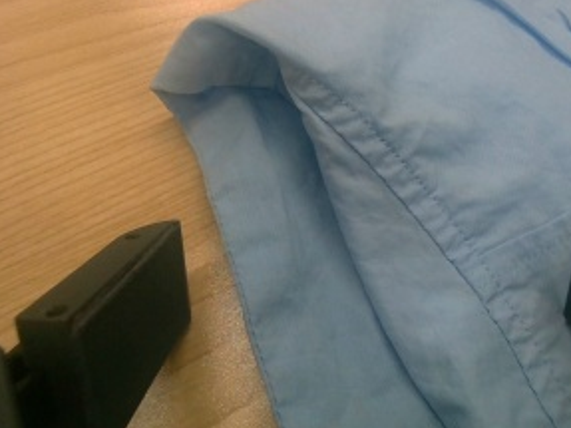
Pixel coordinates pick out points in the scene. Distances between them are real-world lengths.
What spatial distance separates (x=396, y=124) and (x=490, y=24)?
0.064 metres

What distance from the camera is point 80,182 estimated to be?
0.123 meters

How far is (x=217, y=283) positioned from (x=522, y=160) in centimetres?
7.8

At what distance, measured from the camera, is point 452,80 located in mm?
109

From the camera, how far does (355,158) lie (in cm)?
9.1

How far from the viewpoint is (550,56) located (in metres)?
0.122

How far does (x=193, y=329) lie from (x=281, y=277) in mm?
23

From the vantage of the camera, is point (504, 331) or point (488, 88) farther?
point (488, 88)

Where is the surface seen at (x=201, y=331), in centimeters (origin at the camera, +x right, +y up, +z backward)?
(-1.9, -2.7, -10.0)

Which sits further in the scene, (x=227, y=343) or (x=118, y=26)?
(x=118, y=26)

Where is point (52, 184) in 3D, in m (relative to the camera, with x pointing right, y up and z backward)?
(-0.062, 0.008, -0.124)

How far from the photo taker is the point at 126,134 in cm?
13.0

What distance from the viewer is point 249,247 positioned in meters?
0.105

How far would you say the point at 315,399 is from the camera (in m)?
0.090

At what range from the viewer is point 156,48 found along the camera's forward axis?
0.146 metres

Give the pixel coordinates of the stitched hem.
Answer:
(394, 184)

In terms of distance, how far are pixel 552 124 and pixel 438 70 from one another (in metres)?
0.031
